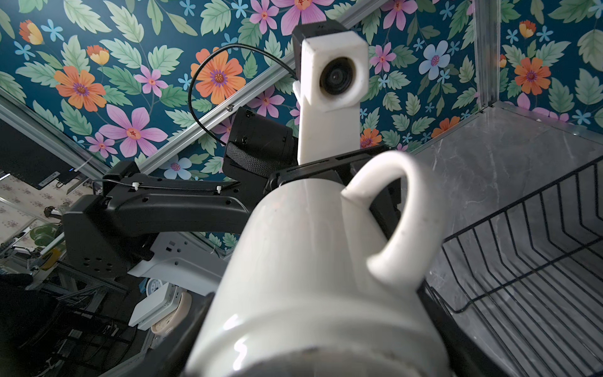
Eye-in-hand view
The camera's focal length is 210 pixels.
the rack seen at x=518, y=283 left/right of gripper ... right
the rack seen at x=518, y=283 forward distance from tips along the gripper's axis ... 0.176 meters
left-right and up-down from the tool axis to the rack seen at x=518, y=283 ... 0.330 meters right, 0.198 meters down
